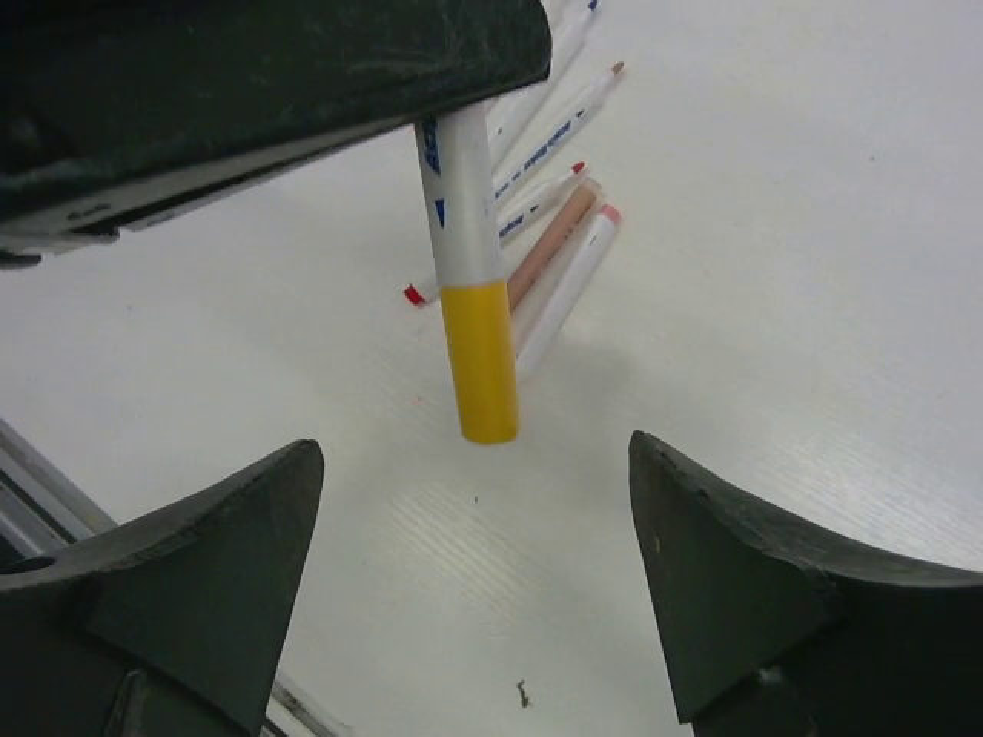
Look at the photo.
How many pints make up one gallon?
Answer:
There are eight pints in one gallon.
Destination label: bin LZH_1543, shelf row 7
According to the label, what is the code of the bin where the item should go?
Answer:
The item should go in bin LZH_1543.
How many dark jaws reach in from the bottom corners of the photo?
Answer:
Two
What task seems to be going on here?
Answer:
Picking up or handing over markers
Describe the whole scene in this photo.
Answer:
A white marker with a yellow end hangs down from beneath a dark object at the upper left, above a pale, lightly marked surface. Several other markers, with ends in colours such as red, pink and brown, lie in a loose group behind it. Two dark gripper jaws reach in from the lower corners.
